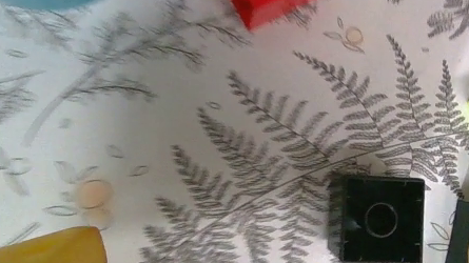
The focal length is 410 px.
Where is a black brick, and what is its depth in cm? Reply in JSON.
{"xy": [377, 218], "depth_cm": 15.3}
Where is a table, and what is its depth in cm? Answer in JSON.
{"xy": [255, 105], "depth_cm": 17.2}
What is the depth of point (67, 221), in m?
0.157
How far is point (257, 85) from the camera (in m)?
0.173
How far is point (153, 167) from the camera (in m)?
0.164
